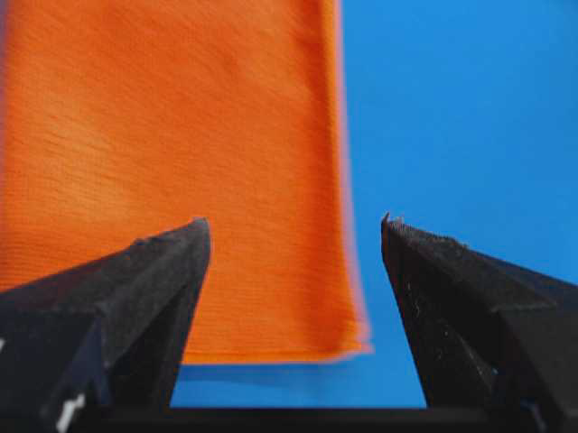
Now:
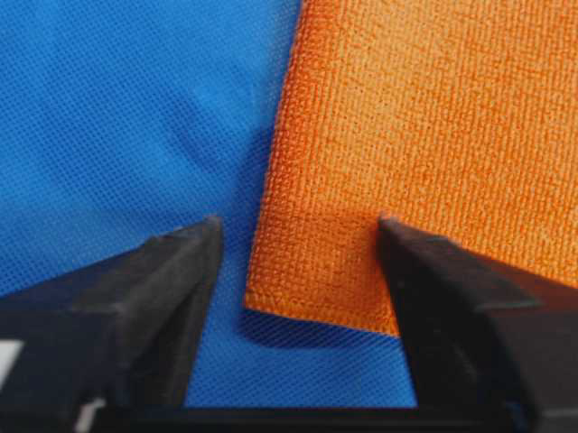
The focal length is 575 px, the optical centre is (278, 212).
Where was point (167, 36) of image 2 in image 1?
out of view
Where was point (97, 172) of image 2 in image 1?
out of view
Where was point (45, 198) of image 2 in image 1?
out of view
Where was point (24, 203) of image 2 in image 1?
out of view
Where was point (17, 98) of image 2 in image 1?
out of view
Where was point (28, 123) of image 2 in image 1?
out of view
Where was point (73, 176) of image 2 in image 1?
out of view
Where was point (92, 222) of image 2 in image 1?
out of view
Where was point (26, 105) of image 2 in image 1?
out of view
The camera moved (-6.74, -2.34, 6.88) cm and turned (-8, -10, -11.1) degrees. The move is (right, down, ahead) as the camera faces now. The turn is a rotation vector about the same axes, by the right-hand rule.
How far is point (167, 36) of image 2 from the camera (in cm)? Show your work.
Same point in image 1: out of view, so can't triangulate
Depth by eye ≈ 16.0 cm
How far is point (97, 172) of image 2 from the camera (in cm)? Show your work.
Same point in image 1: out of view, so can't triangulate
Depth by eye ≈ 15.5 cm
